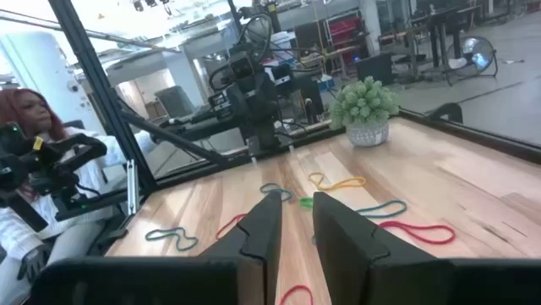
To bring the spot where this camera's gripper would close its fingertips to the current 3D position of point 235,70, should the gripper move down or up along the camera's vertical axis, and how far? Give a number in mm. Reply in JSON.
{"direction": "up", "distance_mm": 195}

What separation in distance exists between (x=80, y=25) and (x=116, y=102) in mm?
186

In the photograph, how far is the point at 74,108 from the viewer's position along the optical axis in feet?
11.205

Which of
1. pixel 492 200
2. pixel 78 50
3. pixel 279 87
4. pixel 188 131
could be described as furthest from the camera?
pixel 188 131

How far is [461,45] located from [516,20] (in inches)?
24.13

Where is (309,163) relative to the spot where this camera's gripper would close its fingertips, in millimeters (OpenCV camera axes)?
(77, 0, 528)

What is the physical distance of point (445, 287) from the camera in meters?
0.038

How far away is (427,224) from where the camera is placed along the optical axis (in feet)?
1.142

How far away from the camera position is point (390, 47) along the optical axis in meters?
3.888

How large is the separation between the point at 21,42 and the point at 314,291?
4.210m

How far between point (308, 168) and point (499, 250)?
37.2 centimetres

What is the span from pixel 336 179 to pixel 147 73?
379.3cm

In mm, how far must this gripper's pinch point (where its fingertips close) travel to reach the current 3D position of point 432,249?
276

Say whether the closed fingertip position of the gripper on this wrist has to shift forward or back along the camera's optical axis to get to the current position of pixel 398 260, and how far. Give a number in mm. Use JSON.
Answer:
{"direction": "back", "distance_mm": 52}

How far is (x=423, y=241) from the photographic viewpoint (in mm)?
323

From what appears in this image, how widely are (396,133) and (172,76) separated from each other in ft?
11.882

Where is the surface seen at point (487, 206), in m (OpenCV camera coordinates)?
(0.273, 0.065, 0.345)

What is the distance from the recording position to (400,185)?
0.447 metres

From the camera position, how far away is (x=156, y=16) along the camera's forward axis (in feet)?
12.063

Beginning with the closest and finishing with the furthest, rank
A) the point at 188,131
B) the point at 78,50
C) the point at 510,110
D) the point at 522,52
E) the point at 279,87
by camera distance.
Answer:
the point at 279,87
the point at 78,50
the point at 188,131
the point at 510,110
the point at 522,52

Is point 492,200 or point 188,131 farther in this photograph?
point 188,131

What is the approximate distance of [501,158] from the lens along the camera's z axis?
0.430 meters

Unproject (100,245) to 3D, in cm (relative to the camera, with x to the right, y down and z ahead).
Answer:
(-35.1, 18.4, 55.7)

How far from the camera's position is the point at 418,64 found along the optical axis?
4.007 meters

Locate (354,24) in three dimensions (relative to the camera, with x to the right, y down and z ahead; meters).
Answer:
(1.179, -1.863, 3.913)

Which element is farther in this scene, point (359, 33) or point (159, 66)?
point (359, 33)

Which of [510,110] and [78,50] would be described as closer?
[78,50]
